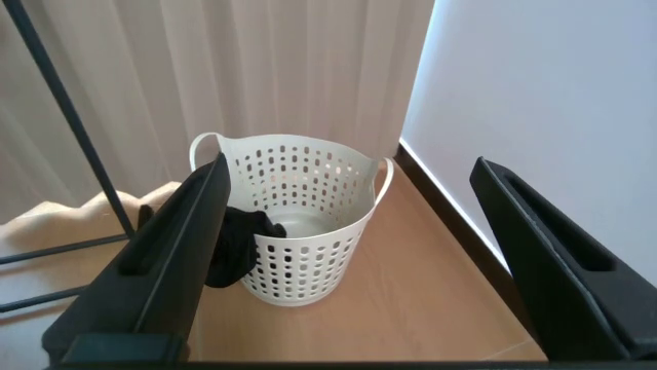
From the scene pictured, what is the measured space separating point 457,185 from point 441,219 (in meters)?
0.13

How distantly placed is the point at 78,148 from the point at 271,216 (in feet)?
1.99

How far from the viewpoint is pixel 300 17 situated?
90.3 cm

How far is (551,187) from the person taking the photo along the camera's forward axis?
2.630ft

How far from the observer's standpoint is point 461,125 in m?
1.04

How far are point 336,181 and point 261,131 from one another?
0.32m

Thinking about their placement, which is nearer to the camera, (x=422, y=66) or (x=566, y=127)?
(x=566, y=127)

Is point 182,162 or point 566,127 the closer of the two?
point 566,127

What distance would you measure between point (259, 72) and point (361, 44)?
1.061 ft

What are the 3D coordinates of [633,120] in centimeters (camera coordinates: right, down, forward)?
(57.9, -12.5, 62.1)

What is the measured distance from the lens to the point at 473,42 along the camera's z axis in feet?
3.06

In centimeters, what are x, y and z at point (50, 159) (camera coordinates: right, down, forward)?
(-80.0, -7.8, 93.9)

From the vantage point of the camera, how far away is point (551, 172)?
2.608 ft

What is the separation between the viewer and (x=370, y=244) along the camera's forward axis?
1.05m

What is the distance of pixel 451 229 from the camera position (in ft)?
3.68

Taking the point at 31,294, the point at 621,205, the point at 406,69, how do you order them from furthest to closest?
the point at 406,69
the point at 31,294
the point at 621,205

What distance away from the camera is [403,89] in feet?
3.79

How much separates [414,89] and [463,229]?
52.1cm

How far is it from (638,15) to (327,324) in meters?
0.90

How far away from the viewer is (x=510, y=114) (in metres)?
0.87

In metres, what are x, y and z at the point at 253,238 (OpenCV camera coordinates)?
(-0.149, 0.104, 0.659)

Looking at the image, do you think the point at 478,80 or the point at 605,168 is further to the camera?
the point at 478,80

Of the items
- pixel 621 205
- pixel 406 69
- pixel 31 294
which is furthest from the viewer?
pixel 406 69
